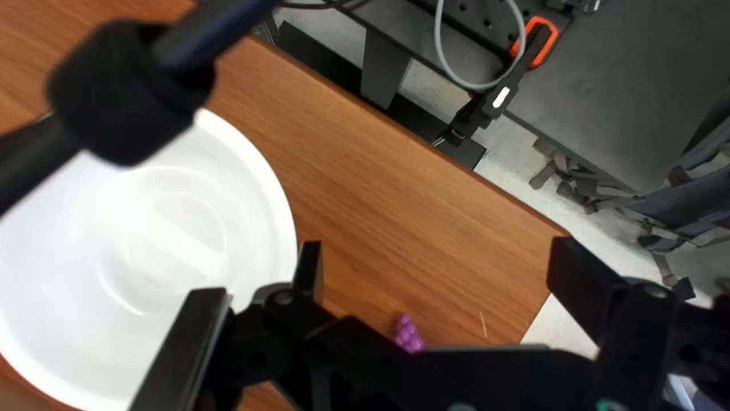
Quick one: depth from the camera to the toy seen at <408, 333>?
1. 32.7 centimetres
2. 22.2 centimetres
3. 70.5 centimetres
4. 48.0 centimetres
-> 1
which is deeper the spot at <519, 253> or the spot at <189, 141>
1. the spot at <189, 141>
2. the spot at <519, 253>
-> 2
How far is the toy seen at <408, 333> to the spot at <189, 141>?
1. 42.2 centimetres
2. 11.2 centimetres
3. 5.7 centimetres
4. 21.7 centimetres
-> 4
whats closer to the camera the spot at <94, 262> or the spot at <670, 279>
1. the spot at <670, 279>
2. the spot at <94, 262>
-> 2
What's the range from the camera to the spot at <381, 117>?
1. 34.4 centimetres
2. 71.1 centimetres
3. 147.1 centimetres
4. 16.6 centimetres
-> 1
